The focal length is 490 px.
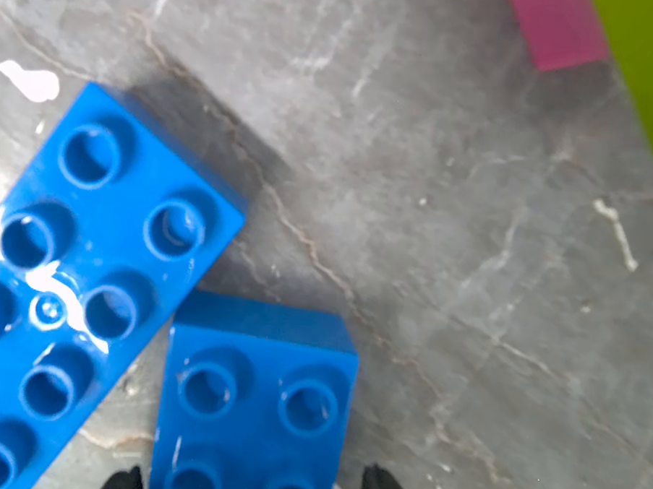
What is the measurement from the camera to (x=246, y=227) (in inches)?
3.72

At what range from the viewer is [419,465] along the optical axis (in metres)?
0.11

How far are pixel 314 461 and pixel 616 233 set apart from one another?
0.07 metres

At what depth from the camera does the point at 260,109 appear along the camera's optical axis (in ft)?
0.30

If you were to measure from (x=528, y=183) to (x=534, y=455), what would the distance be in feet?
0.17

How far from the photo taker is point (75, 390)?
7.2 centimetres

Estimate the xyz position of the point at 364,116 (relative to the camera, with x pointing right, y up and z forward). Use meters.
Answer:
(0.006, 0.023, 0.093)

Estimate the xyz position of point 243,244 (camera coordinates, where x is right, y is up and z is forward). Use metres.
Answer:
(-0.017, 0.000, 0.095)

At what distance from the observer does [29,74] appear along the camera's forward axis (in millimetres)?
83

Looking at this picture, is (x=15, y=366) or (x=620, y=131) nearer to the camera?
(x=15, y=366)

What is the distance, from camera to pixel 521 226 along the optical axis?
0.10 m

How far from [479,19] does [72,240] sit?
8.0cm

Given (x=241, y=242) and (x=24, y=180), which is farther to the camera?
(x=241, y=242)

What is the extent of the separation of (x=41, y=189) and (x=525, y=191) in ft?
0.29

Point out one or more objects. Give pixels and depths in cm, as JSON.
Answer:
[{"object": "blue oblong brick", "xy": [254, 422], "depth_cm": 8.3}]

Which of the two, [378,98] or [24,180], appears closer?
[24,180]

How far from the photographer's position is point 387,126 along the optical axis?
3.71 inches

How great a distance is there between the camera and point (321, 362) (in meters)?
0.08
